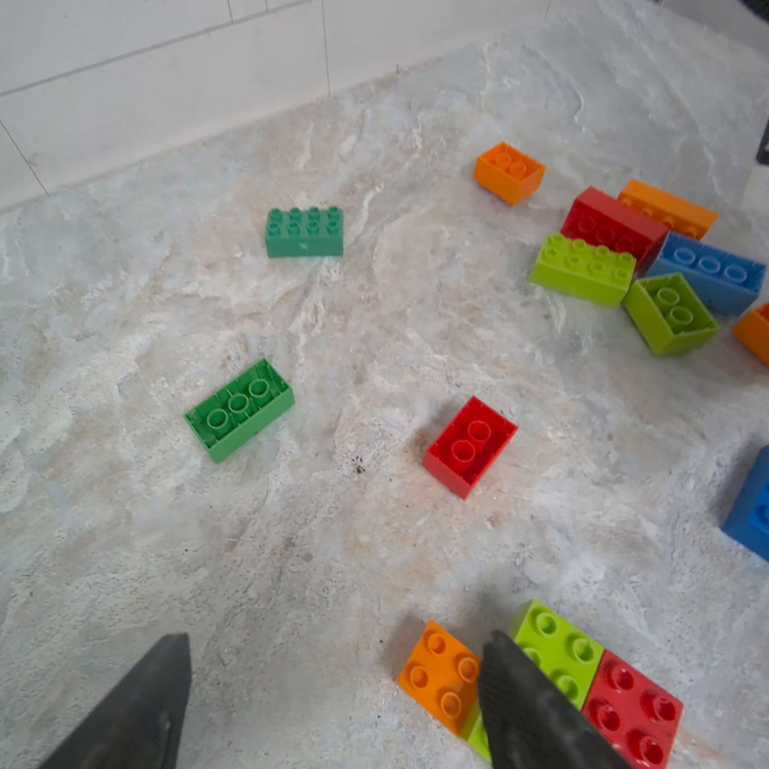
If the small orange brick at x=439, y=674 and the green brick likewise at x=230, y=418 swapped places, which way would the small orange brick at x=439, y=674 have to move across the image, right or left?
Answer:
left
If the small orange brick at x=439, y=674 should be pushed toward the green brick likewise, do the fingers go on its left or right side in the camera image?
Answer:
right
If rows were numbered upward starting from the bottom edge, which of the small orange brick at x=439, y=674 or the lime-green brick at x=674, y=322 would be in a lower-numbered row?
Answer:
the small orange brick
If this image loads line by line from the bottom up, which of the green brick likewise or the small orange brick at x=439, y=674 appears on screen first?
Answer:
the small orange brick
